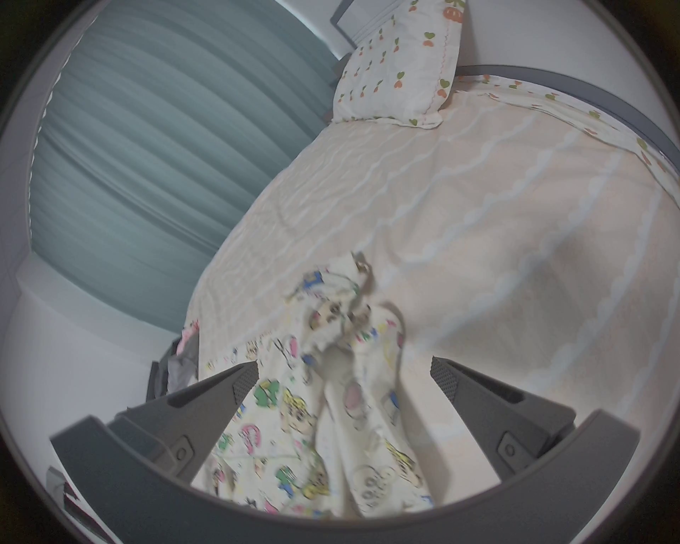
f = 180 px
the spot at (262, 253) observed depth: 49 centimetres.
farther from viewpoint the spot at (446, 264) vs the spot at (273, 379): The spot at (273, 379).
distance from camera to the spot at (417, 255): 19 centimetres.
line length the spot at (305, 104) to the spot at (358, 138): 92 centimetres.
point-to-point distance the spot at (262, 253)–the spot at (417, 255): 43 centimetres.
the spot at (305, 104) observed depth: 94 centimetres.
